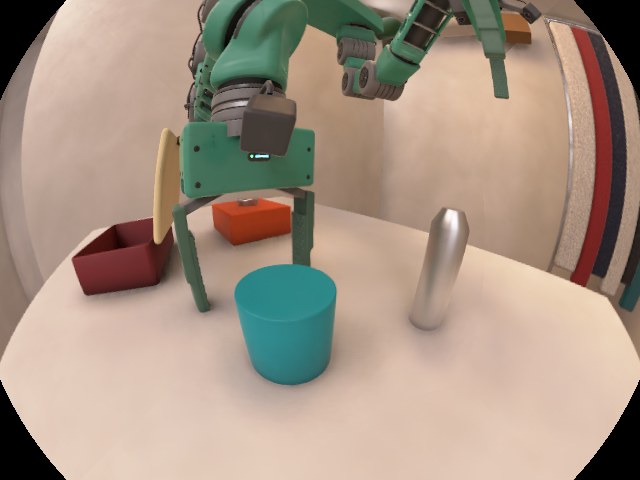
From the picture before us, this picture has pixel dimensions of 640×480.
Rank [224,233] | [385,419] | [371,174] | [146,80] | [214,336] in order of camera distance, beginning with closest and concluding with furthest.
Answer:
[385,419] → [214,336] → [224,233] → [146,80] → [371,174]

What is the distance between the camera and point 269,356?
3.72 inches

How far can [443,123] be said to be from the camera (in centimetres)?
129.8

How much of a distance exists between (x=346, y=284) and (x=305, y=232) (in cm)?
6.9

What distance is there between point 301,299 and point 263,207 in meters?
0.268

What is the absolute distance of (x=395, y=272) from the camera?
0.243 m

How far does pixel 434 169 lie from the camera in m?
1.474

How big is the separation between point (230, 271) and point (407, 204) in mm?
1785

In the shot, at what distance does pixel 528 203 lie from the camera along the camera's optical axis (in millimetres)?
943

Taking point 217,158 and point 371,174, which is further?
point 371,174

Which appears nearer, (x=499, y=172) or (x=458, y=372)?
(x=458, y=372)

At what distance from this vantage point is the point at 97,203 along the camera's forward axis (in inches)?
20.56

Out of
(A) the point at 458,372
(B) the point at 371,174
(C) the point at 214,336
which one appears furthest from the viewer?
(B) the point at 371,174

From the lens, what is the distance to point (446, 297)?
0.440 feet

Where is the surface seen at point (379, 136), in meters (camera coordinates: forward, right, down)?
(1.614, 0.513, -0.892)

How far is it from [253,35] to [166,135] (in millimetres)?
122

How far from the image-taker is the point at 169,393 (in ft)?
0.260

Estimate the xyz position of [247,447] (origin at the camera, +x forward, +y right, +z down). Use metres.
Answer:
(0.062, -0.035, 0.101)

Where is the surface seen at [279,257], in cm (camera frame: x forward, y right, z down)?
(27.6, -5.4, 2.3)

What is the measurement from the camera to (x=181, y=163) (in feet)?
0.405

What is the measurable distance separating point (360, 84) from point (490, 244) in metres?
1.503

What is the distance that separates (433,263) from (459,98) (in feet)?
5.909
